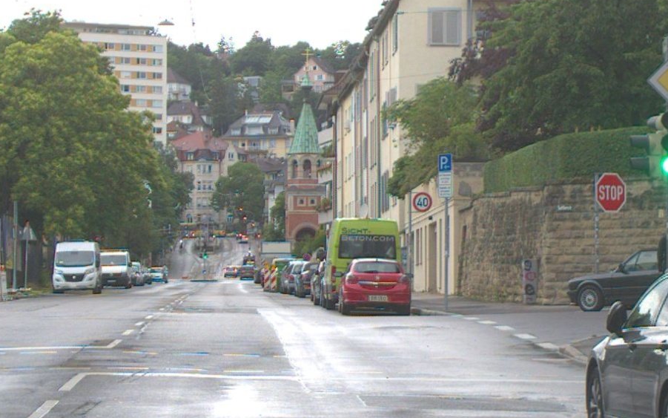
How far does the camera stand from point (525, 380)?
28604 mm

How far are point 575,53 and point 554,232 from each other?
461 centimetres

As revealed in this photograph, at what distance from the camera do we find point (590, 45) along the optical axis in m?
63.4

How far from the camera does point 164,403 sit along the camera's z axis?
23453 mm

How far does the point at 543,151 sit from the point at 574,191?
8932 millimetres

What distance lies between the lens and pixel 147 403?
76.8 ft

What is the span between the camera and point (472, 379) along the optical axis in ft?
94.3

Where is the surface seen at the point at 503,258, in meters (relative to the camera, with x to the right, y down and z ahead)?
(5.12, 1.48, 77.05)

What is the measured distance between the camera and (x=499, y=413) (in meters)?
23.4

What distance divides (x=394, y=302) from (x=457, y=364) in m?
30.5

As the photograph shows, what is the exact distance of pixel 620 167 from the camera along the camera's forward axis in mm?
61353

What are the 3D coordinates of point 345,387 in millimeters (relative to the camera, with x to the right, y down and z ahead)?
(124, 1842, 26433)

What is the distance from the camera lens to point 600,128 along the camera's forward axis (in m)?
73.5

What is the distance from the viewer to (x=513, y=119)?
7800 centimetres

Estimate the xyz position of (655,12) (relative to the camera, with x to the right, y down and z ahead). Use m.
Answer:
(7.97, -4.81, 63.43)
